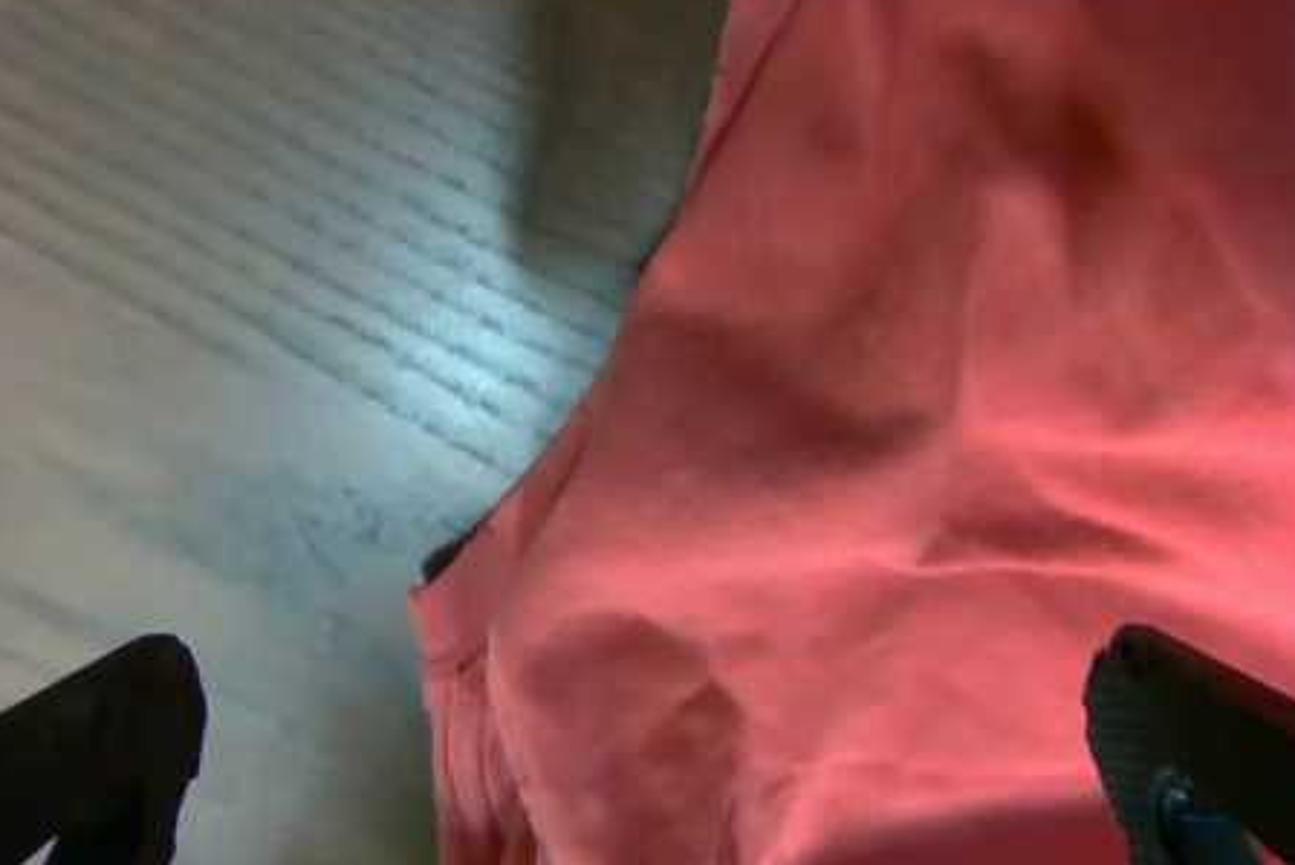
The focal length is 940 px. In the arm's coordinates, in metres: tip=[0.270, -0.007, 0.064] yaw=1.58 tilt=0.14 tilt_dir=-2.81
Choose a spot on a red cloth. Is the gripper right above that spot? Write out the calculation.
Red cloth: pixel (1085, 363)
Going straight down, the gripper lands at: (654, 465)
Offset right in the image ≈ 0.062 m
Offset up in the image ≈ 0.017 m
Image right, in the arm's axes = (cos(yaw), sin(yaw)) = (cos(1.58), sin(1.58)) = (-0.009, 1.000)
Image up, in the arm's axes = (-sin(yaw), cos(yaw)) = (-1.000, -0.009)
Move = offset right · image right + offset up · image up = 0.062 · (-0.009, 1.000) + 0.017 · (-1.000, -0.009) = (-0.018, 0.062) m
Target = tip + move = (0.270, -0.007) + (-0.018, 0.062) = (0.252, 0.055) m
Distance to move = √((-0.018)² + 0.062²) = 0.065 m
Lined up (within 0.02 m)? 0.065 ≥ 0.02, so no
